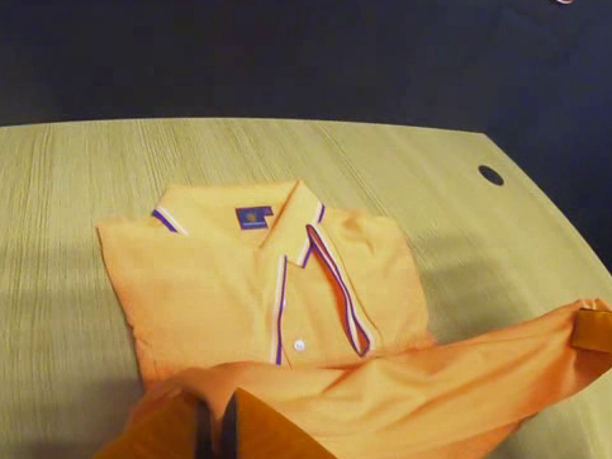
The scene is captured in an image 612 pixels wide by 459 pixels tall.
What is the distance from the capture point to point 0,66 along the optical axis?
0.333m

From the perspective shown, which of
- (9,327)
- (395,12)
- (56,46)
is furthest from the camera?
(395,12)

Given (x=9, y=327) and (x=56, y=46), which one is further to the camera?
(x=56, y=46)

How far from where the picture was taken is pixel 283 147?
0.544m

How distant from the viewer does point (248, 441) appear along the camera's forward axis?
0.101 metres

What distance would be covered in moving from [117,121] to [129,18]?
0.554ft

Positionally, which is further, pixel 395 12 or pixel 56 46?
pixel 395 12

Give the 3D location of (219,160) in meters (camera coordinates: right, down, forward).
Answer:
(-0.104, -0.097, 0.481)

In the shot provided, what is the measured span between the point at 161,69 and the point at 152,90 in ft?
0.121

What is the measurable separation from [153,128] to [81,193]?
164 millimetres

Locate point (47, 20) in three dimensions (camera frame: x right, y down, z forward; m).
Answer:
(-0.262, -0.261, 0.315)

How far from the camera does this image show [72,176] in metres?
0.389

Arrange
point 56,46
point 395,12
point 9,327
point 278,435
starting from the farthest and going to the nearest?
point 395,12 → point 56,46 → point 9,327 → point 278,435

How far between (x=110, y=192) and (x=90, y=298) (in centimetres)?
15.0

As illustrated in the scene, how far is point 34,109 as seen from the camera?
406 mm

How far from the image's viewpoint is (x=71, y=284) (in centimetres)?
29.9

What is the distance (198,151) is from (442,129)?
52.4cm

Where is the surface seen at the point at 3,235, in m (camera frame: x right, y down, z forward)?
(-0.285, 0.007, 0.307)

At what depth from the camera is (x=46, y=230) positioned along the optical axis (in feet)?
1.081

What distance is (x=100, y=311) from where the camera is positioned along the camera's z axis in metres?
0.290

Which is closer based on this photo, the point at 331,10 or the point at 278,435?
the point at 278,435

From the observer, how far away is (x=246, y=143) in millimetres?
524

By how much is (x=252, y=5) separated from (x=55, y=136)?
1.015ft
